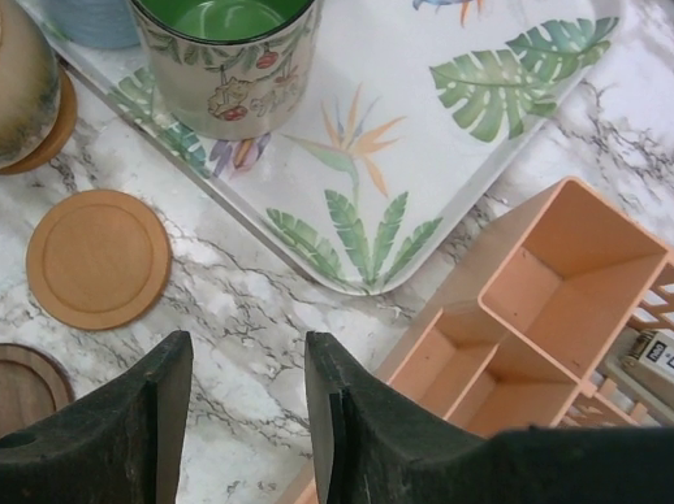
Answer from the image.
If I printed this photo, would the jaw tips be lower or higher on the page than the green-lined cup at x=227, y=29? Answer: lower
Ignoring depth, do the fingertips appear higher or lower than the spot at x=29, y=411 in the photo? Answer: higher
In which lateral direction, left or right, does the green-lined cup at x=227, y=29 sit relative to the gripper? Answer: left
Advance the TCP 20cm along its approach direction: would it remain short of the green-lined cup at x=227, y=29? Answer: yes
